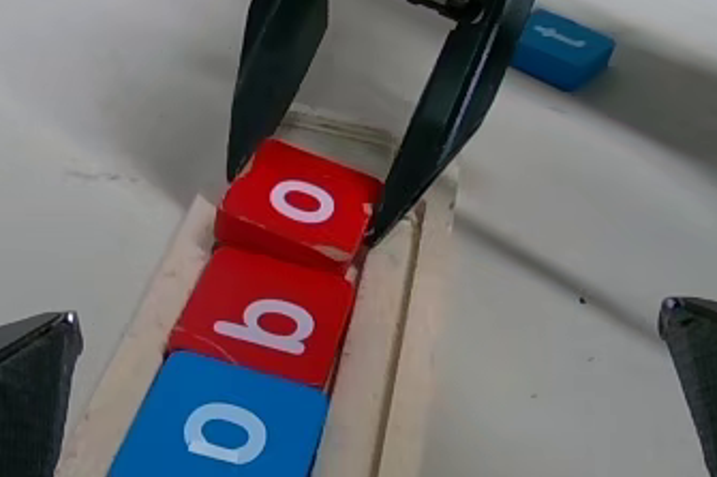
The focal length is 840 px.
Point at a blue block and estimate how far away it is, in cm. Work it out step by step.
Position in the image: (221, 439)
Edges: (138, 414), (310, 466)
Size in pixels = sqrt((310 - 138)**2 + (466 - 414)**2) = 180 px
Physical size ~ 3.2 cm
Depth = focal length * physical size / size in pixels = 840 * 3.2 / 180 = 14.9 cm
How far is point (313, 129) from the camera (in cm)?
23.2
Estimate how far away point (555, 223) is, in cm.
22.1
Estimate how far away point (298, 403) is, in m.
0.156
